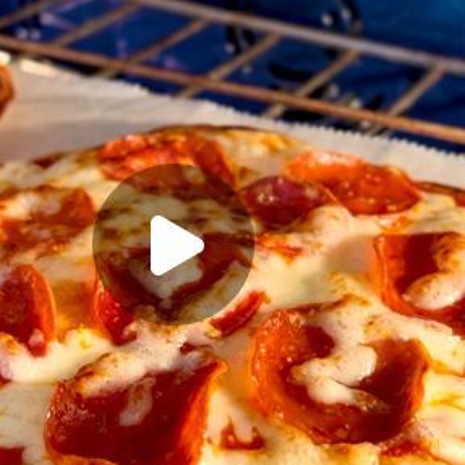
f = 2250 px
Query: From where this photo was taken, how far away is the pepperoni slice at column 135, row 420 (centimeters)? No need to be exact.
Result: 50cm.
